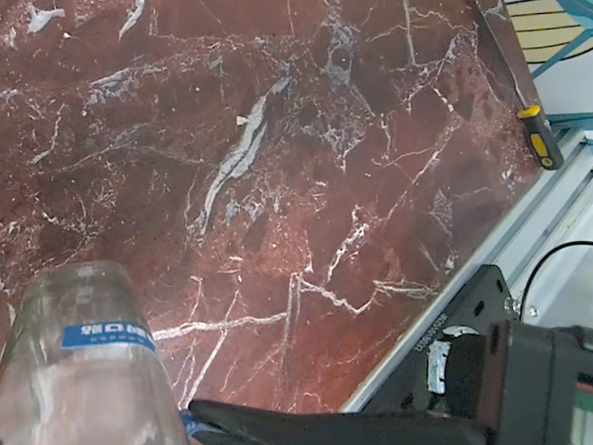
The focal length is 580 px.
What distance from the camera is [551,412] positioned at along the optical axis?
0.18 metres

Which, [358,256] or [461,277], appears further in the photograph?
[461,277]

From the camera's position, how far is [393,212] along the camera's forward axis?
0.50m

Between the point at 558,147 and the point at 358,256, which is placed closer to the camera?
the point at 358,256

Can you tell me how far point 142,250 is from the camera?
0.33 metres

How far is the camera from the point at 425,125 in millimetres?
537

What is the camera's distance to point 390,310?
49.4cm

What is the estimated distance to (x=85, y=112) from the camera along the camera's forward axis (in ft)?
1.00

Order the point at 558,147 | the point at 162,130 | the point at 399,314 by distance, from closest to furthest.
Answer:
the point at 162,130 → the point at 399,314 → the point at 558,147

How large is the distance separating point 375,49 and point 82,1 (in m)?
0.26

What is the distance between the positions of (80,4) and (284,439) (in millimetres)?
240

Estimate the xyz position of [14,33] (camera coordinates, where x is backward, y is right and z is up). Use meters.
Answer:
(-0.274, -0.145, 0.093)

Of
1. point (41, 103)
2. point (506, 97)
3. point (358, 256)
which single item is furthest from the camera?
point (506, 97)

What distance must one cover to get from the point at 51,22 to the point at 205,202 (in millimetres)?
141

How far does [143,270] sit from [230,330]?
0.240 ft

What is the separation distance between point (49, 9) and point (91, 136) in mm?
71

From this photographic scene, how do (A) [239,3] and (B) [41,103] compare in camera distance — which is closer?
(B) [41,103]

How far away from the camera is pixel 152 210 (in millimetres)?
339

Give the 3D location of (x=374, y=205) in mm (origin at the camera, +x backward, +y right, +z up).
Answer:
(-487, 51, 14)

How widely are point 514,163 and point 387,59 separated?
183mm

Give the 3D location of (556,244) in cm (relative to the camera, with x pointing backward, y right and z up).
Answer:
(-67.1, 22.3, -1.4)

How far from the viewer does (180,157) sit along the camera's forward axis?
1.164 feet

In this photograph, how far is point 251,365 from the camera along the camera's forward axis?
1.286ft
